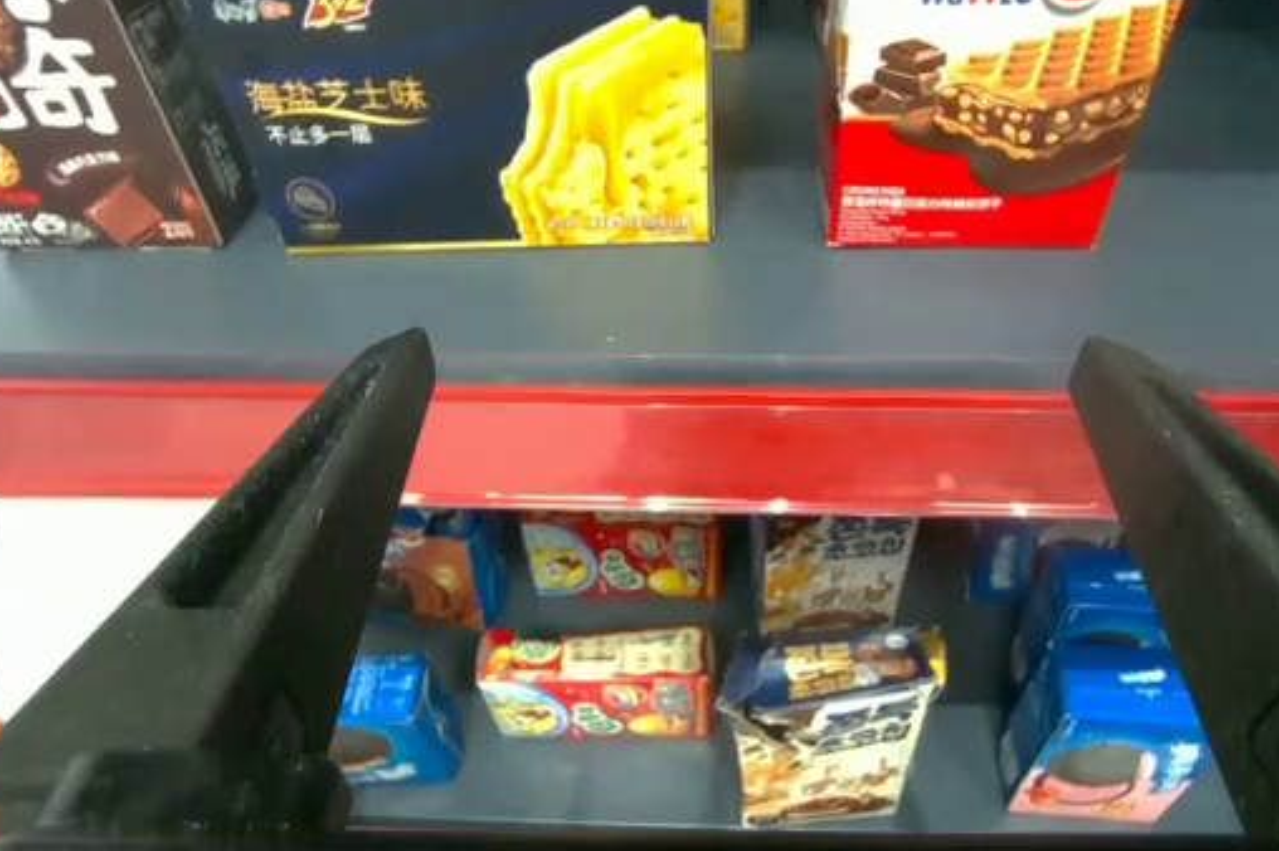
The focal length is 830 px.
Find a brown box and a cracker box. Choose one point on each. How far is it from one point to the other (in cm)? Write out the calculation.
Brown box: at (51, 94), depth ≈ 26.8 cm
Cracker box: at (467, 81), depth ≈ 26.0 cm
Offset across the image ≈ 13.8 cm
Depth offset = 26.8 - 26.0 = 0.8 cm
Straight-line distance = √(offset across the image² + depth offset²) = √(13.8² + 0.8²) = 13.8 cm
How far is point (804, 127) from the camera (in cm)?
36.6
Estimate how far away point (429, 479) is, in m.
0.261
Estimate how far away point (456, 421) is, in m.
0.252
